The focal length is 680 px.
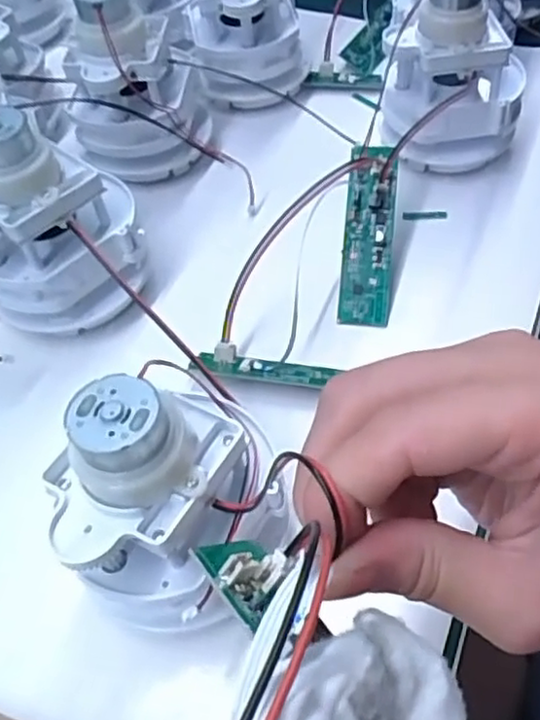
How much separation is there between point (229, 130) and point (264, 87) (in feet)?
0.100

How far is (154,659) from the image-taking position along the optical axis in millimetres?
228

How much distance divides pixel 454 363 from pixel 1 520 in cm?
19.6

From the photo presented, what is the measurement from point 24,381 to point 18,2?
0.263 meters

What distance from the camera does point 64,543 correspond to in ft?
0.611

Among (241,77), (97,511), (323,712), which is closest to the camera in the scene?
(323,712)

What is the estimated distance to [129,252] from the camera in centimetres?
29.6

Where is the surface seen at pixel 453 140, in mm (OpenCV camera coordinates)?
(92, -108, 332)

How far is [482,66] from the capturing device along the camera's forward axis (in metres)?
0.311

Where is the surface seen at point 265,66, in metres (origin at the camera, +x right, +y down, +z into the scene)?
(-0.001, -0.157, 0.374)

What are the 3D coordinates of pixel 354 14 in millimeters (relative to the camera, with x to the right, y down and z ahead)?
(58, -227, 452)

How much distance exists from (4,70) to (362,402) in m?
0.311

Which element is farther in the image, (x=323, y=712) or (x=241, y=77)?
(x=241, y=77)

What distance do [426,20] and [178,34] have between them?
0.521 feet

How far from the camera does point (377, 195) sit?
11.90 inches

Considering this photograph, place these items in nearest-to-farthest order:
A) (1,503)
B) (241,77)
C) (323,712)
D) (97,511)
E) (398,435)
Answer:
(323,712), (398,435), (97,511), (1,503), (241,77)

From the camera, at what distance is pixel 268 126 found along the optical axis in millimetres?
389

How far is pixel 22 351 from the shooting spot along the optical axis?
0.308 metres

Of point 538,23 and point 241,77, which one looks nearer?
point 241,77

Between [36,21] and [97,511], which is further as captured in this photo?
[36,21]

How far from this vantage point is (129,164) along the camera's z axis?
1.164 ft

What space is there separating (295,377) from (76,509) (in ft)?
0.360

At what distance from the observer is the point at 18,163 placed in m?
0.264
